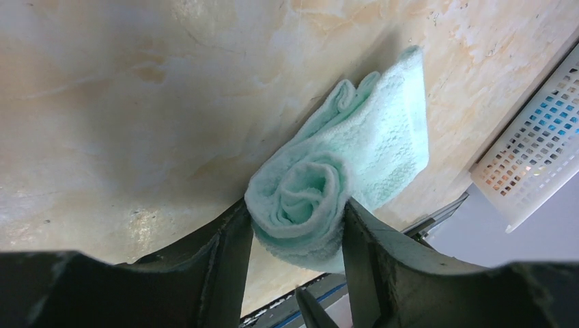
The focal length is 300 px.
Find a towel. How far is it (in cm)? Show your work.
Location: (341, 170)
Endpoints: (273, 254), (422, 65)
Span in the image = sqrt((422 - 273)^2 + (254 - 65)^2) = 241 px
True span ≈ 11.7 cm
Distance from the camera = focal length * true span / span in the image = 300 * 11.7 / 241 = 14.6 cm
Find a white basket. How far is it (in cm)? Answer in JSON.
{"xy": [529, 163], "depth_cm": 44.3}
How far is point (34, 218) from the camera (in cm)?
8.7
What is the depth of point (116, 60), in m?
0.075
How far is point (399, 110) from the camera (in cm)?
15.3
